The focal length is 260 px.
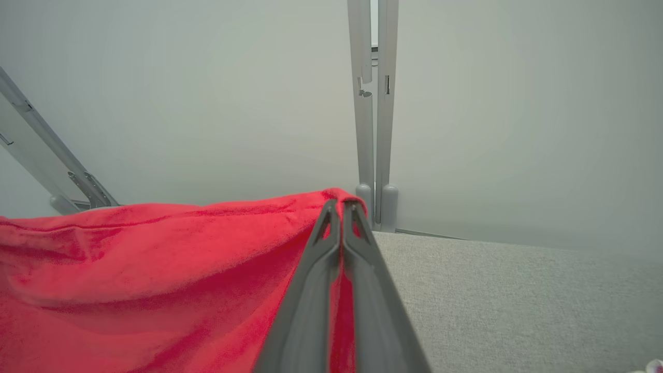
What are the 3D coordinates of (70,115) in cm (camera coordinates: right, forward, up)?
(-73.5, 68.7, 20.2)

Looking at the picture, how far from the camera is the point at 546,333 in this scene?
0.254 m

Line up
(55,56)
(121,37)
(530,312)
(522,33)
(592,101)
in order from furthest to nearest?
(55,56), (121,37), (592,101), (522,33), (530,312)

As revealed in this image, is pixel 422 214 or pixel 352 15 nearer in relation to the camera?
pixel 352 15

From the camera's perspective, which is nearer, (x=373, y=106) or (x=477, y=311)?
(x=477, y=311)

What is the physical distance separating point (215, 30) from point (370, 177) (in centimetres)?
45.1

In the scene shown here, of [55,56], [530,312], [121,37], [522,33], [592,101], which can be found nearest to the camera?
[530,312]

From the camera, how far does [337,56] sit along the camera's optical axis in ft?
1.543

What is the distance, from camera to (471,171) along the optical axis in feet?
1.858

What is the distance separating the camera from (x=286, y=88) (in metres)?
0.528

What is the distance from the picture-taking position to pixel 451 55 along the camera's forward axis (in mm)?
431

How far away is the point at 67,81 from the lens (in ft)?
2.012

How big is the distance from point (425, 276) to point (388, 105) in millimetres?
336

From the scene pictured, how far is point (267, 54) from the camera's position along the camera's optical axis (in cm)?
49.1

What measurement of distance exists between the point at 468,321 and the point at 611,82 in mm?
469

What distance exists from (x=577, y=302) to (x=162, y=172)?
3.118 feet

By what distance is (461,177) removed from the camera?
58.4 cm

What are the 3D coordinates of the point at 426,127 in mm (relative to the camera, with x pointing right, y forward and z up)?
(195, 523, 121)

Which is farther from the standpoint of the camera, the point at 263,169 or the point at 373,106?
the point at 263,169

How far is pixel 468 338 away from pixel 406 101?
40.2 centimetres

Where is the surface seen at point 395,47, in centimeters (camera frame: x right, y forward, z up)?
(11.3, 44.2, 24.2)

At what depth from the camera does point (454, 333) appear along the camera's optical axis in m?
0.261

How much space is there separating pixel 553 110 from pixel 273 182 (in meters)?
0.634
